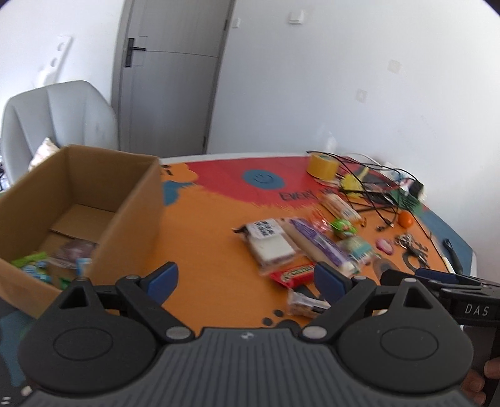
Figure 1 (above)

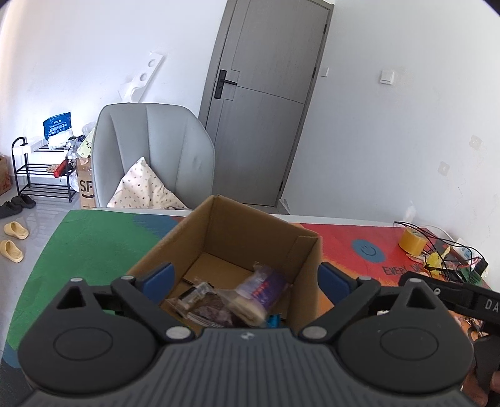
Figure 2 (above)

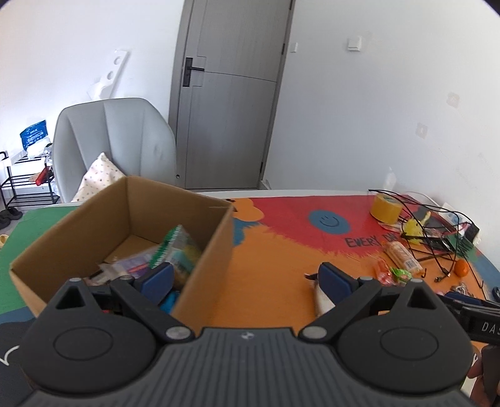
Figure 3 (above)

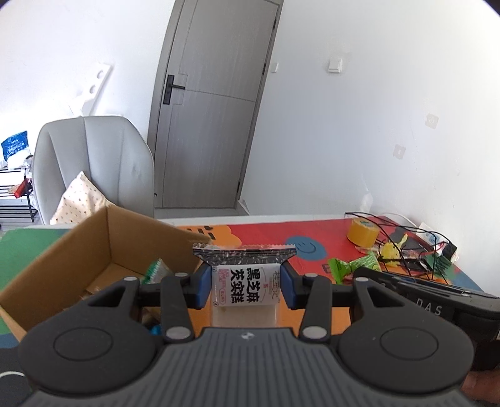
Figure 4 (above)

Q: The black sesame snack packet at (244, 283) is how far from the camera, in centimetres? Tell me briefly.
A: About 13.2 centimeters.
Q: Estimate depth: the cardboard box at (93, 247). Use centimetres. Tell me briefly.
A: Roughly 25.6 centimeters from the viewpoint.
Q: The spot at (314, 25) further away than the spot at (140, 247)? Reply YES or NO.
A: YES.
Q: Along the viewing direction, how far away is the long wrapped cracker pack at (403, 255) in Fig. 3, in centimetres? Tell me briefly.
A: 35.7 centimeters or so.
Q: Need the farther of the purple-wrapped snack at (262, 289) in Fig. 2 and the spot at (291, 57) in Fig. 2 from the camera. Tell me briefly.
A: The more distant is the spot at (291, 57) in Fig. 2.
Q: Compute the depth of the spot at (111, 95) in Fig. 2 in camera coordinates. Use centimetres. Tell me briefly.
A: The depth is 138.9 centimeters.
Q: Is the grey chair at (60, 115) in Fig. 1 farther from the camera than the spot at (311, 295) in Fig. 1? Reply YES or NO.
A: YES.
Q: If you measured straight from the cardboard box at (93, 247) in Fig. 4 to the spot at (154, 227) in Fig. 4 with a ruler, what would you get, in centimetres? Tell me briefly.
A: They're about 9.2 centimeters apart.
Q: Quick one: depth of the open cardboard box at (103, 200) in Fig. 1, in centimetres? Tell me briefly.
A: Roughly 29.4 centimeters from the viewpoint.
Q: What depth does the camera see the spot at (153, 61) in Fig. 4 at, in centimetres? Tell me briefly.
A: Maybe 135.7 centimeters.
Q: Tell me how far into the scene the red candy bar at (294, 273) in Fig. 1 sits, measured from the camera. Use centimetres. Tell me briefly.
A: Somewhere near 26.8 centimeters.
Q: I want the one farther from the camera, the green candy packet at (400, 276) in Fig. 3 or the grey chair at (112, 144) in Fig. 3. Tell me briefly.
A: The grey chair is further away.
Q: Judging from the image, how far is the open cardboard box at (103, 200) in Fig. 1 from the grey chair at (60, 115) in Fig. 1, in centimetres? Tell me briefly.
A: Approximately 63.0 centimeters.
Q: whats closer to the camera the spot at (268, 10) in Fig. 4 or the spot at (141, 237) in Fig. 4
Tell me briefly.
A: The spot at (141, 237) in Fig. 4 is closer.
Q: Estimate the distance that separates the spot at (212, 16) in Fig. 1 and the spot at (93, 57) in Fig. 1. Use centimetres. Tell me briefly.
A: About 97.2 centimeters.
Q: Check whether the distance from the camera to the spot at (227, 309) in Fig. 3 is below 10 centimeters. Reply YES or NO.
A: NO.
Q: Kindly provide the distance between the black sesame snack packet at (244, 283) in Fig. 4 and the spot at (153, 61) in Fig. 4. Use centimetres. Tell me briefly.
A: approx 179.9 centimeters
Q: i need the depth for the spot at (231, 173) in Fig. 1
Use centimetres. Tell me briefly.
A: Roughly 49.4 centimeters.
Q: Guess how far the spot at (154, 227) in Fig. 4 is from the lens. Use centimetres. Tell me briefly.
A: It's roughly 27.3 centimeters from the lens.
